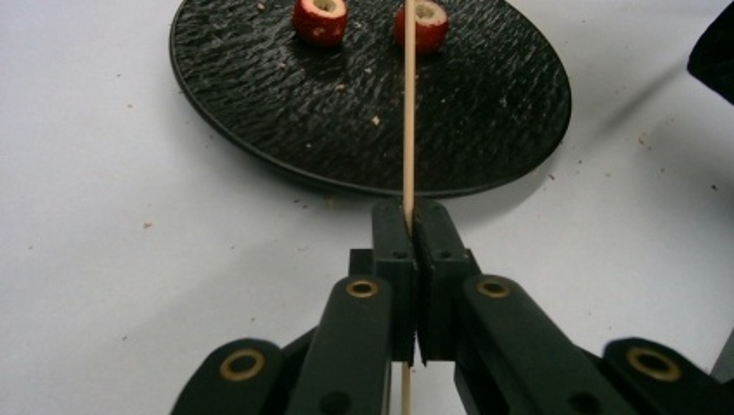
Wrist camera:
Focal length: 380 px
- Is the point at (218, 331) nearer the camera than the point at (547, 268), or is it the reverse?
- The point at (218, 331)
- For this image, determine the depth of the round black plate at pixel (286, 113). I need it in centimeters. No need to be exact.
- 17 cm
- What depth would a depth sensor at the camera report for the point at (298, 308)? I need it in centimeters. No need to be exact.
- 14 cm
